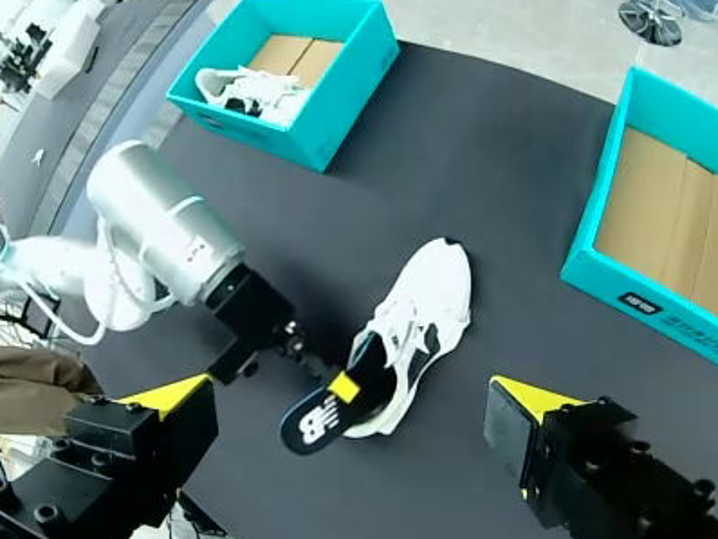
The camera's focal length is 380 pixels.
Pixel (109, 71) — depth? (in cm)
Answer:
roughly 110.6 cm
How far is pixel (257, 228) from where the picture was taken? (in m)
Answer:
roughly 0.660 m
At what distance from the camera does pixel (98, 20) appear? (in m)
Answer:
roughly 1.411 m
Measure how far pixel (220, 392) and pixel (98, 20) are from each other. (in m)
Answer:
roughly 2.176 m
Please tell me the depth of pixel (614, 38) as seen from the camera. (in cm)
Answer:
roughly 128.1 cm
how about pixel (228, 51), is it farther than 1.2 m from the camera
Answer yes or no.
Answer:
no
